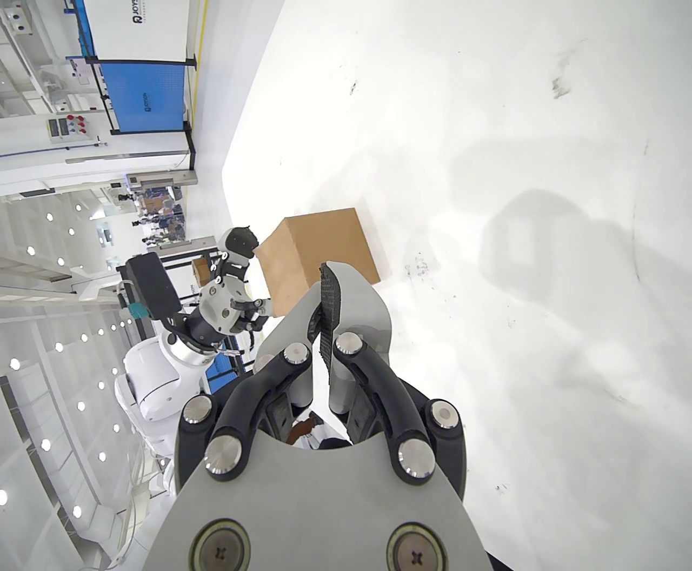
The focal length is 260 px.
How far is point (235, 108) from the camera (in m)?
2.29
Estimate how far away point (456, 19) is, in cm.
13.7
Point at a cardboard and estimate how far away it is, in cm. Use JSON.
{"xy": [292, 256], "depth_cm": 23.0}
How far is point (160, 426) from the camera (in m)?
0.36
